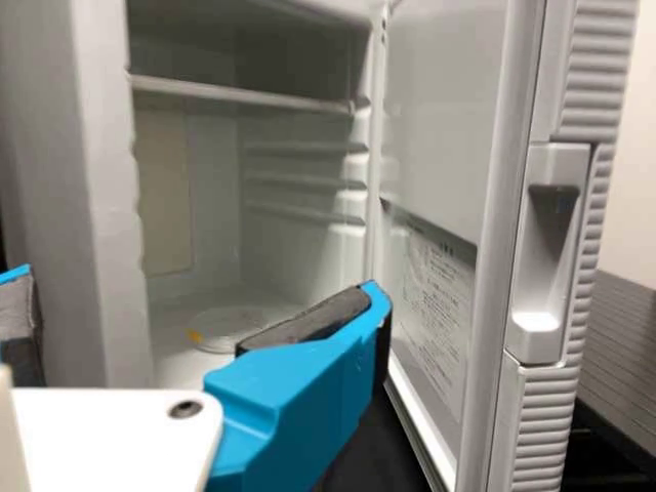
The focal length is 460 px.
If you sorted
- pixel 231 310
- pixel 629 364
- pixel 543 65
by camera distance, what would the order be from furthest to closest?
1. pixel 231 310
2. pixel 629 364
3. pixel 543 65

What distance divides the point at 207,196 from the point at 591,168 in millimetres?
581

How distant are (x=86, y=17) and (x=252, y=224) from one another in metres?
0.468

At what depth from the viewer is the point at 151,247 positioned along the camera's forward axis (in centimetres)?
66.4

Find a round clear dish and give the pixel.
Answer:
(220, 329)

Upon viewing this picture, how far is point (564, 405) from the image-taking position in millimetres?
222

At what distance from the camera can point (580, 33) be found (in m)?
0.175

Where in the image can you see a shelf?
(236, 95)

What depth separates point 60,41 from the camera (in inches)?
10.57

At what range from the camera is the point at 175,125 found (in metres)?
0.650

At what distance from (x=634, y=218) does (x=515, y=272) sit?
2.159ft

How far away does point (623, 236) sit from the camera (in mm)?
752

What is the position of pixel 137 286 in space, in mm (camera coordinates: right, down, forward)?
(-124, 29, 308)

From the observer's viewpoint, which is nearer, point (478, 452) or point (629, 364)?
point (478, 452)

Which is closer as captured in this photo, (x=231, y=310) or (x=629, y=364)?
(x=629, y=364)

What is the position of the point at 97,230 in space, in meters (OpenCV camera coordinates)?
(-0.138, -0.008, 0.282)

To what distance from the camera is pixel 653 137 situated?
68.9cm

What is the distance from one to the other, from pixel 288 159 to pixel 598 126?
0.477 m

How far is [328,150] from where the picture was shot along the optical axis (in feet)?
1.861

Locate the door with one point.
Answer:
(441, 132)
